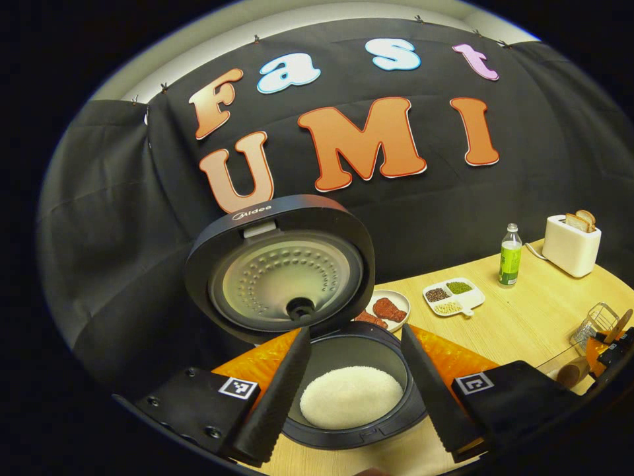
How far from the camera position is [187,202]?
0.803m

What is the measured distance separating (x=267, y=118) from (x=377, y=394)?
87.5cm

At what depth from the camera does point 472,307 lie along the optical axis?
0.404m

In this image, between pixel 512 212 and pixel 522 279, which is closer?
pixel 522 279

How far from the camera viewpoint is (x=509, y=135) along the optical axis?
0.410m

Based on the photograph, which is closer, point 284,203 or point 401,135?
point 284,203

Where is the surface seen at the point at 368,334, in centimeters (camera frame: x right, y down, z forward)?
(7.8, 17.6, 30.0)

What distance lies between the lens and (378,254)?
0.694 m

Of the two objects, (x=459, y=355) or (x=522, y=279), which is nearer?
(x=459, y=355)

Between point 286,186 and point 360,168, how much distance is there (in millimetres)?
250

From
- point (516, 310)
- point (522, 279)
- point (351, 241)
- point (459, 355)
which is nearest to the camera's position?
point (459, 355)

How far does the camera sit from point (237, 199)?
0.751m

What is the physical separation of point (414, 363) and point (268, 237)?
0.167 metres

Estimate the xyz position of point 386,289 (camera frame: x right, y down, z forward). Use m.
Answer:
(0.226, 0.194, 0.655)

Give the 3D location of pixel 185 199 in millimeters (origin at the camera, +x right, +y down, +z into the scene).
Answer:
(-589, -192, 797)

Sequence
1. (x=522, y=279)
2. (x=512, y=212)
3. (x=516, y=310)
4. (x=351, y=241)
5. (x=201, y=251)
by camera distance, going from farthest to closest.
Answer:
(x=512, y=212), (x=522, y=279), (x=516, y=310), (x=351, y=241), (x=201, y=251)

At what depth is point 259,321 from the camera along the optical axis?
0.955ft

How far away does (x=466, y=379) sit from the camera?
0.168ft

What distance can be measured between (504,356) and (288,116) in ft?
3.062

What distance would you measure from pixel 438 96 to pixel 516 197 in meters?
0.479

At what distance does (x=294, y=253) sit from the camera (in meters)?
0.231

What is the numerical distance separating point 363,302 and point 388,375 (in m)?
0.156

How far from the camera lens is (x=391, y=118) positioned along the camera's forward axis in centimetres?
51.7
